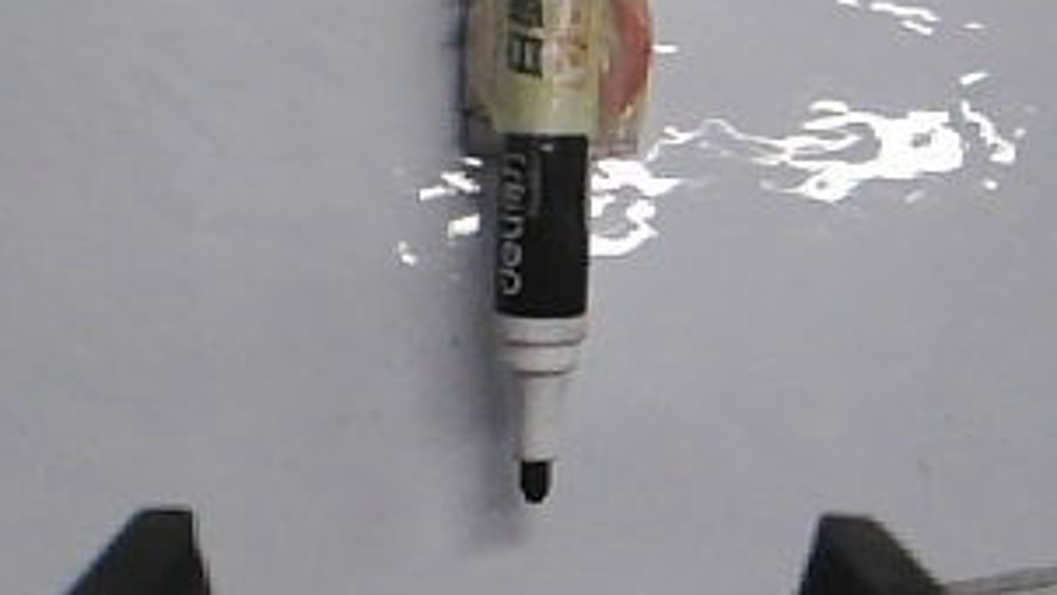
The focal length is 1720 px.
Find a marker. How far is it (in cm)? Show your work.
Position in the image: (551, 75)
Opposite edges: (498, 46), (599, 50)
Size in pixels = √((599 - 498)² + (50 - 46)²) = 101 px
True size ≈ 1.4 cm
Distance from the camera = focal length × true size / size in pixels = 1720 × 1.4 / 101 = 23.8 cm
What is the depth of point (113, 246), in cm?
26.1
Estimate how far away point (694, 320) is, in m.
0.278
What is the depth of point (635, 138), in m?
0.266
